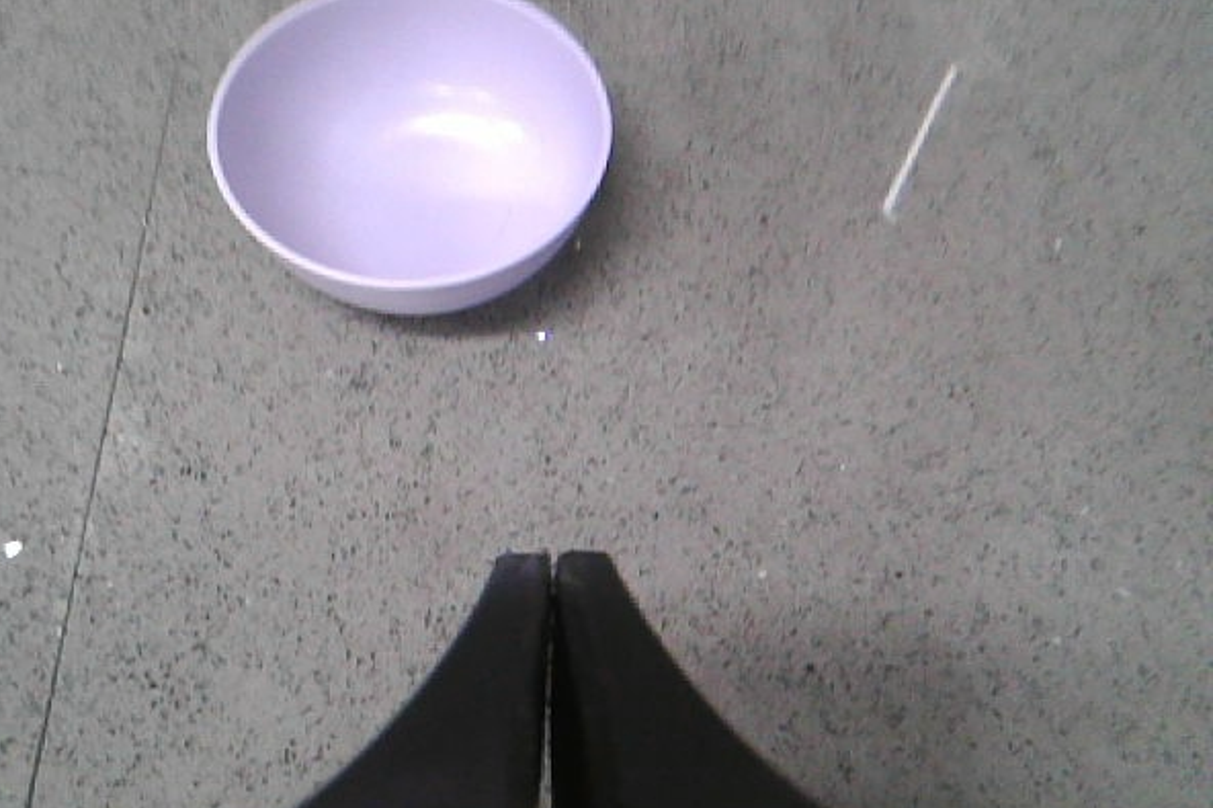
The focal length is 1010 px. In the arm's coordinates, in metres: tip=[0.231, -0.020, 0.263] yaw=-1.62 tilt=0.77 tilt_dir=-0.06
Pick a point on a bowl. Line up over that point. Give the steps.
Bowl: at (410, 142)
Spot straight below the gripper: (530, 732)
Error right in the image ≈ -0.050 m
Error up in the image ≈ 0.212 m
Image right, in the arm's axes = (cos(yaw), sin(yaw)) = (cos(-1.62), sin(-1.62)) = (-0.049, -0.999)
Image up, in the arm's axes = (-sin(yaw), cos(yaw)) = (0.999, -0.049)
Move = error right × image right + error up × image up = -0.050 × (-0.049, -0.999) + 0.212 × (0.999, -0.049) = (0.214, 0.040) m
New position = tip + move = (0.231, -0.020) + (0.214, 0.040) = (0.445, 0.020) m
Length of the move = √(0.214² + 0.040²) = 0.218 m
Already lined up (within 0.02 m)? 0.218 ≥ 0.02, so no
